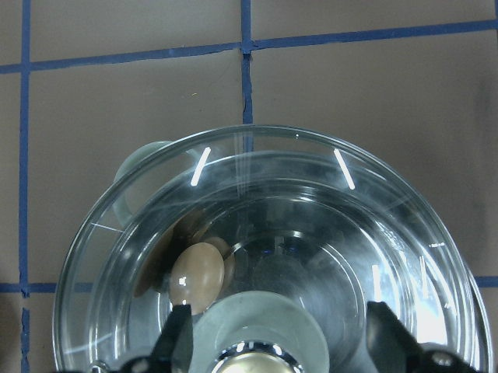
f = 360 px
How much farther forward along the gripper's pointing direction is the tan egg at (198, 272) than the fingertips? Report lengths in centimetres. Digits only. 11.8
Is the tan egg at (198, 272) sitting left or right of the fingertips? left
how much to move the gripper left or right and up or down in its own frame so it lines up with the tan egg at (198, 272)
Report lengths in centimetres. left 5.3; down 2.2
